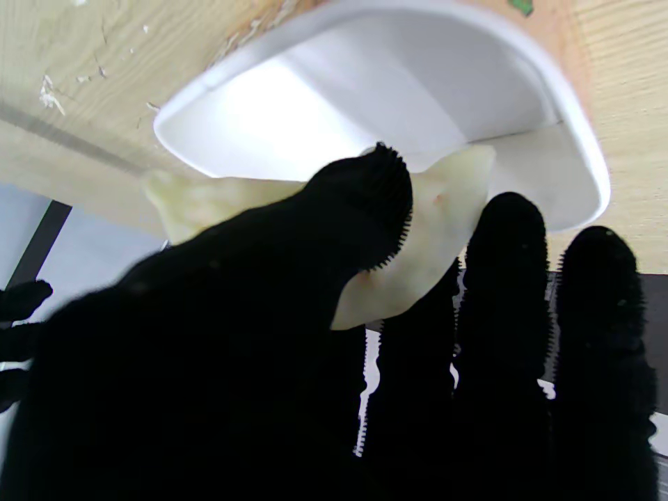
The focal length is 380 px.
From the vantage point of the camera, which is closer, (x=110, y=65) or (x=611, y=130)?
(x=611, y=130)

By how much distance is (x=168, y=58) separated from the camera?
0.634ft

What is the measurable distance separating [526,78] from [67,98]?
0.934ft

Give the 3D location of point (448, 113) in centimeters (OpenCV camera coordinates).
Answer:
(5.0, -6.0, 16.3)

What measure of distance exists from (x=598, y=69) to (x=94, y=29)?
218 millimetres

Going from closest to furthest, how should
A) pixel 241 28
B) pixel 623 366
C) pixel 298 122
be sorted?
pixel 623 366
pixel 241 28
pixel 298 122

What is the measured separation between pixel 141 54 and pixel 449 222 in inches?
7.02

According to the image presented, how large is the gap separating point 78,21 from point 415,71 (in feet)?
0.525

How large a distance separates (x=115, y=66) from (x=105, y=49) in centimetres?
1.2

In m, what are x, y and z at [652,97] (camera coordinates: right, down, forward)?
(0.114, -0.055, 0.126)

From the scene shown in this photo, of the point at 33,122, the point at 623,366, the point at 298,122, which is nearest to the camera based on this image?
the point at 623,366

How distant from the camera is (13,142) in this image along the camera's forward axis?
1.330 ft

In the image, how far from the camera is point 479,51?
0.128 metres

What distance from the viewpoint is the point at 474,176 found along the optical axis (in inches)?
4.30

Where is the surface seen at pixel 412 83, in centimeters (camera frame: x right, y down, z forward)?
(3.2, -6.8, 15.4)

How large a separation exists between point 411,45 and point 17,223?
1090 millimetres

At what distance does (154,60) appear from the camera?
198 millimetres

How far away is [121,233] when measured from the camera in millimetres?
1047

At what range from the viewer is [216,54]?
0.592 feet

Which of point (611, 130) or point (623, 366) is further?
point (611, 130)

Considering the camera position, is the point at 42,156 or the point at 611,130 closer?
the point at 611,130

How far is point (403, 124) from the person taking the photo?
0.181 metres

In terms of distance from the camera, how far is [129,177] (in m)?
0.402
